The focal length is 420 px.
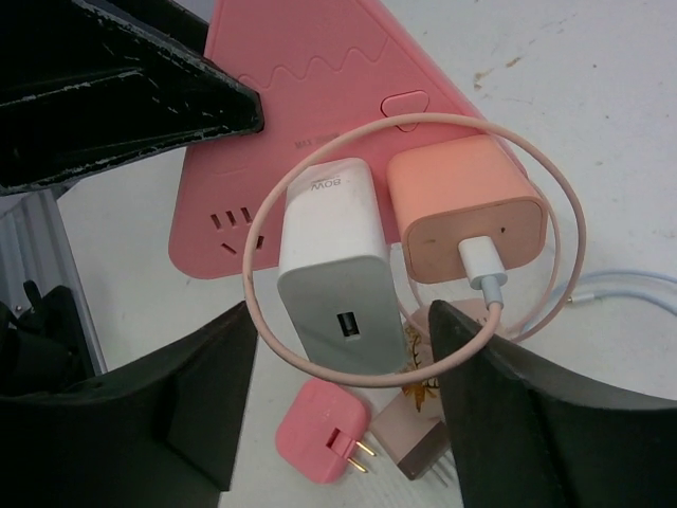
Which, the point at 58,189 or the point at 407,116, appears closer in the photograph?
the point at 407,116

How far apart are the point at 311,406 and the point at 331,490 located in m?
0.060

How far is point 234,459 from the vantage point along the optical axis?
120 mm

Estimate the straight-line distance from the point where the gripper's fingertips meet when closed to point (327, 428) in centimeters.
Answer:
18.1

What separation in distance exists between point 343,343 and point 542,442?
2.67 inches

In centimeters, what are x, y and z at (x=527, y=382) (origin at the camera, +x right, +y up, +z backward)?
(3.3, -2.2, -7.6)

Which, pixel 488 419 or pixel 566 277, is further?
pixel 566 277

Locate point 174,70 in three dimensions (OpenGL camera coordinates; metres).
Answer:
(-0.050, 0.055, -0.118)

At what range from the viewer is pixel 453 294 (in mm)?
323

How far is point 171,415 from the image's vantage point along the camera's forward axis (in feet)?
0.253

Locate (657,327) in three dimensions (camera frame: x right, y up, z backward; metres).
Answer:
(0.203, -0.044, -0.269)

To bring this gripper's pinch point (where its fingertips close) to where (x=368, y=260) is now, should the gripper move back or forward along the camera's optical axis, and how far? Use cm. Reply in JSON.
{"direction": "back", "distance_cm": 4.4}

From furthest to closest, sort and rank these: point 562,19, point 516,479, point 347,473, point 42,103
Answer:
point 562,19 → point 347,473 → point 42,103 → point 516,479

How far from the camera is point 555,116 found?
0.353m

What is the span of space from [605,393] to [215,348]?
0.268 ft

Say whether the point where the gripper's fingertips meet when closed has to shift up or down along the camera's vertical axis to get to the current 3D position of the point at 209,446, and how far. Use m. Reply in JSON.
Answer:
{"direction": "down", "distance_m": 0.026}

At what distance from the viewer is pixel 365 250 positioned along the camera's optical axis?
0.345ft

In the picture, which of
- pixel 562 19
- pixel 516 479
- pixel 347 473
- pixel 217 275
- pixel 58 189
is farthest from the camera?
pixel 58 189

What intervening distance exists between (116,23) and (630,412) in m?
0.138

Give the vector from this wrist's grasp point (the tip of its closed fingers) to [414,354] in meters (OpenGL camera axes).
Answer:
(0.042, -0.039, -0.104)

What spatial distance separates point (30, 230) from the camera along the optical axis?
0.536 m

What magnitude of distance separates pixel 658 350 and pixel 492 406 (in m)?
0.248

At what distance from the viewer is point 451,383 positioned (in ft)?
0.387

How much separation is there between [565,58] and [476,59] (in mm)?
79

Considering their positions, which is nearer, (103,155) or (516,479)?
(516,479)

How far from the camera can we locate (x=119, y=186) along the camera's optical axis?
51.8 centimetres

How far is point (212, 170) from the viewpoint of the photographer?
147mm
